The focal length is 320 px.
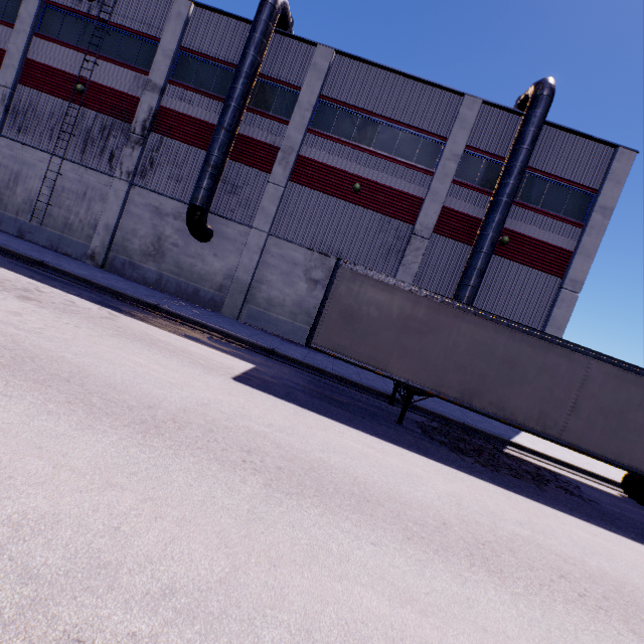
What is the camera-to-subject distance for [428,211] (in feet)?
54.3

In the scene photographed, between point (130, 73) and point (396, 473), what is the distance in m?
23.1

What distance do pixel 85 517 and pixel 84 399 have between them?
7.77ft

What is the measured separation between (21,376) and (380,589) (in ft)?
18.0

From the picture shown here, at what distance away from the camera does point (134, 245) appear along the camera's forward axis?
1761cm

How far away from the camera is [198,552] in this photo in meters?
2.91

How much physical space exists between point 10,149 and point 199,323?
1652 centimetres

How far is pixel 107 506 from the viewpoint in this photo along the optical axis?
3.03 m

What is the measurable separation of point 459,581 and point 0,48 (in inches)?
1179

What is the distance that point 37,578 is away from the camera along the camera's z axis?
225cm

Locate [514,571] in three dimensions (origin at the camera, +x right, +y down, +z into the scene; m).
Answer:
(2.66, 3.43, 4.44)

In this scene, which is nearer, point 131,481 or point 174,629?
point 174,629

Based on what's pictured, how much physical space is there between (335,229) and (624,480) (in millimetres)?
15516

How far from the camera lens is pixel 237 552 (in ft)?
10.0

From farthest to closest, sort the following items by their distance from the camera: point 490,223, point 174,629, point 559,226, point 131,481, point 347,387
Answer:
point 559,226
point 490,223
point 347,387
point 131,481
point 174,629

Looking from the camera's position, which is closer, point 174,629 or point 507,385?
point 174,629

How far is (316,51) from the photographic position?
1666 cm

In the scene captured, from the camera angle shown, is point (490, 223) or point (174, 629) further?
point (490, 223)

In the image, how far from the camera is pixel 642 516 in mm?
9578

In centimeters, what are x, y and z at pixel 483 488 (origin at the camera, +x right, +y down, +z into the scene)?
(354, 365, 707)

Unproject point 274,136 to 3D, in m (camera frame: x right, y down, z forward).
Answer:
(-2.54, -9.85, 17.08)

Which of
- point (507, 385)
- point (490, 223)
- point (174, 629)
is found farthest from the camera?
point (490, 223)

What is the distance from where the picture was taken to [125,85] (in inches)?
687
